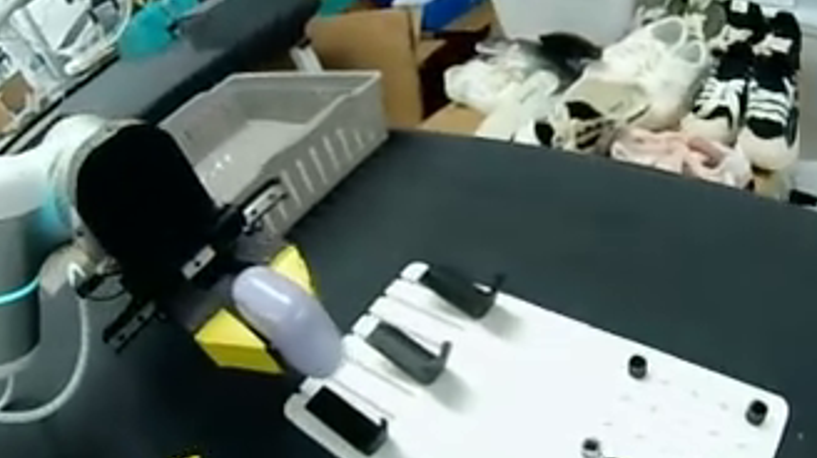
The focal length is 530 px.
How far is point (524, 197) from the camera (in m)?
0.453
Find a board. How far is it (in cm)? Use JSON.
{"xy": [569, 421], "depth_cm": 28.9}
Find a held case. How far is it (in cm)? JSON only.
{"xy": [282, 317], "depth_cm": 20.0}
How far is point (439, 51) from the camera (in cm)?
180.9
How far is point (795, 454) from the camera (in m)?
0.227
